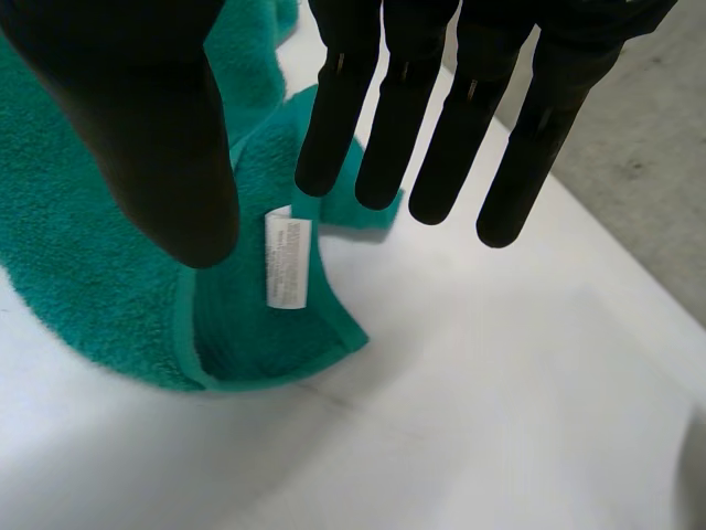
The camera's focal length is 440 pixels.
Depth of point 607,275 from the viewer (cm)? Round it.
Roughly 45 centimetres from the viewpoint.
Estimate how far from the lens the label at 288,260 is. Measure in cm. Round it.
Close to 22 centimetres.
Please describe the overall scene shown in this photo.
A teal green towel with a white printed tag lies partly folded on a white surface. The black fingers of a robotic hand extend over it from the top of the view. A grey, mottled surface is visible beyond the edge of the white one.
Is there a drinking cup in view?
No, there is no drinking cup in view.
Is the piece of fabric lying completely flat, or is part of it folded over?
Part of the fabric is folded over.
In terms of distance to the camera, which is greater: point 652,222 or point 263,239?
Point 652,222 is the farther one.
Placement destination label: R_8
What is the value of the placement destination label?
R_8
